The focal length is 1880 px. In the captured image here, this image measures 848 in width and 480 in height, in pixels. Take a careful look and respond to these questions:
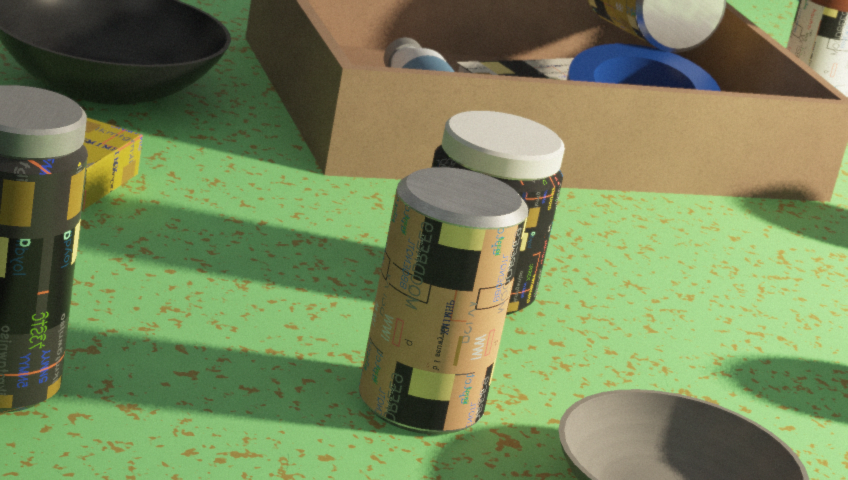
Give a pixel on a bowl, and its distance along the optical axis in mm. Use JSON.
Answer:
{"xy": [113, 42], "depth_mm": 1357}

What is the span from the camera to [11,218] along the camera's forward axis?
33.36 inches

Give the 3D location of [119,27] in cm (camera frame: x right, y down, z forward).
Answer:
(-22.0, -15.4, 136.2)

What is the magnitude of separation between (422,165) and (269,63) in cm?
19.0

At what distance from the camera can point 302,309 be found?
3.449 feet

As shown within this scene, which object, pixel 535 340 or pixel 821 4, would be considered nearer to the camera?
pixel 535 340

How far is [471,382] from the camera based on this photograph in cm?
94.1

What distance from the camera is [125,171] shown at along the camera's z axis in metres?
1.16

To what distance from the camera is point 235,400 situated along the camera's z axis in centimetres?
94.6

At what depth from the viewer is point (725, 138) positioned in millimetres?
1309

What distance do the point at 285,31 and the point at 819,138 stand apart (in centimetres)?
38.6

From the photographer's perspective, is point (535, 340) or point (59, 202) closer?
point (59, 202)

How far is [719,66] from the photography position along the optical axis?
1508mm

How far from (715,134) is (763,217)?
0.07 meters

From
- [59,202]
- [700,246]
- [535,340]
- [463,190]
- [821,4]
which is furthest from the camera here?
[821,4]

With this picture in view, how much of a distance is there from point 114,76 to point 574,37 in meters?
0.44

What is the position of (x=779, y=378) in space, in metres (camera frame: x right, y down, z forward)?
(0.204, 0.079, 1.081)

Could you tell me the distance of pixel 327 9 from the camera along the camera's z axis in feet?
4.77
